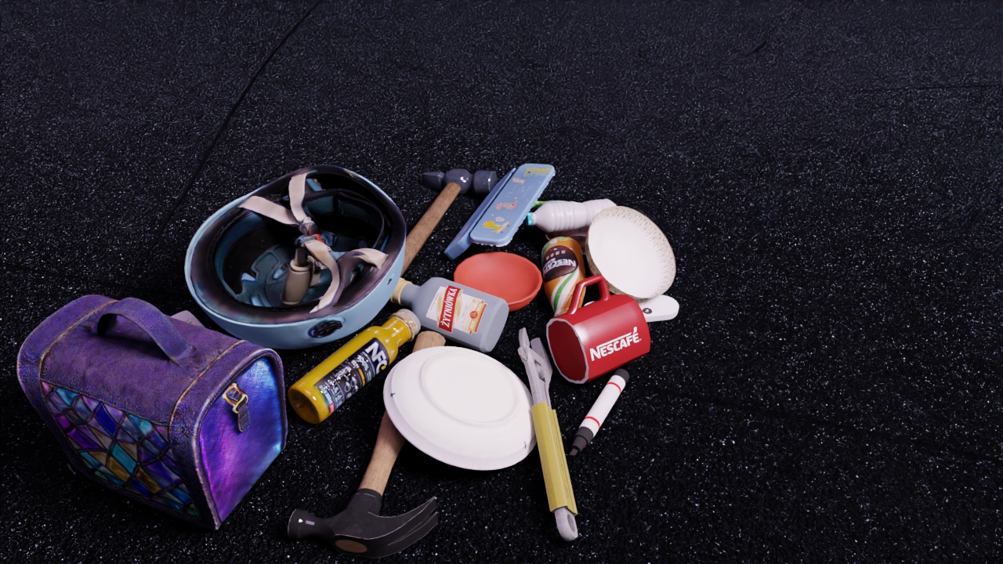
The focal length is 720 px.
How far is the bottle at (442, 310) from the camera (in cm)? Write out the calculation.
Edge pixels: (396, 287), (503, 330)
Physical size across the view ≈ 15.0 cm
Size in the image = √((503 - 396)² + (330 - 287)²) = 115 px
Distance = focal length × physical size / size in the image = 720 × 15.0 / 115 = 93.9 cm
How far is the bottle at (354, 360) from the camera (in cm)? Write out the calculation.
Edge pixels: (296, 413), (417, 316)
Physical size across the view ≈ 18.5 cm
Size in the image = √((417 - 296)² + (413 - 316)²) = 155 px
Distance = focal length × physical size / size in the image = 720 × 18.5 / 155 = 85.9 cm
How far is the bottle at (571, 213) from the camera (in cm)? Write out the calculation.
Edge pixels: (529, 213), (614, 206)
Physical size across the view ≈ 12.8 cm
Size in the image = √((614 - 529)² + (213 - 206)²) = 85 px
Distance = focal length × physical size / size in the image = 720 × 12.8 / 85 = 108.4 cm
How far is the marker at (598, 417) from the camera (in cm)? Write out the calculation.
Edge pixels: (625, 370), (571, 456)
Physical size across the view ≈ 11.7 cm
Size in the image = √((625 - 571)² + (456 - 370)²) = 102 px
Distance = focal length × physical size / size in the image = 720 × 11.7 / 102 = 82.6 cm
